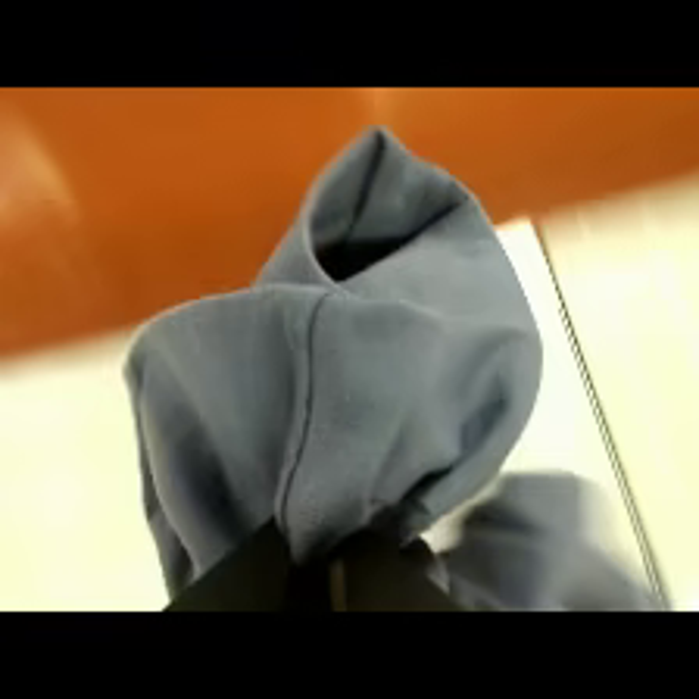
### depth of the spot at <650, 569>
about 0.514 metres

